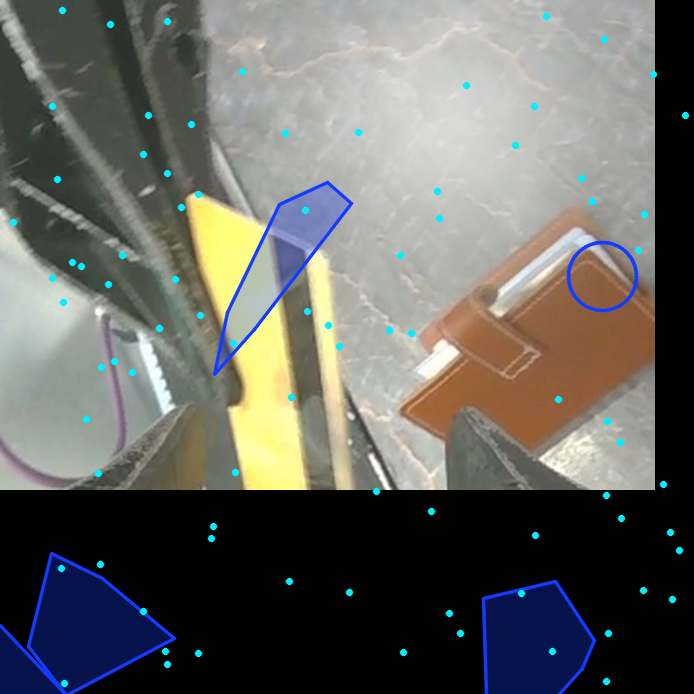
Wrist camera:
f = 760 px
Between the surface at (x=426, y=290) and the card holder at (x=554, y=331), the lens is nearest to the card holder at (x=554, y=331).
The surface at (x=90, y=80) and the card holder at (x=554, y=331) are 221 millimeters apart.
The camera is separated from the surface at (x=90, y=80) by 167 millimeters.
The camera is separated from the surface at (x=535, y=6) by 426 millimeters.
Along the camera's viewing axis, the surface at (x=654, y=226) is 349 millimeters out.
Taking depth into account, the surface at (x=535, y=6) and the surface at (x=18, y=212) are 320 millimeters apart.
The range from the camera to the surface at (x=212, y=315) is 175 millimeters.
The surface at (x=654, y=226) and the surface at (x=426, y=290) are 120 millimeters apart.
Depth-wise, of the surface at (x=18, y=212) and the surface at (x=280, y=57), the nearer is the surface at (x=18, y=212).
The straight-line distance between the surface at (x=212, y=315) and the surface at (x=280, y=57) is 396 millimeters.
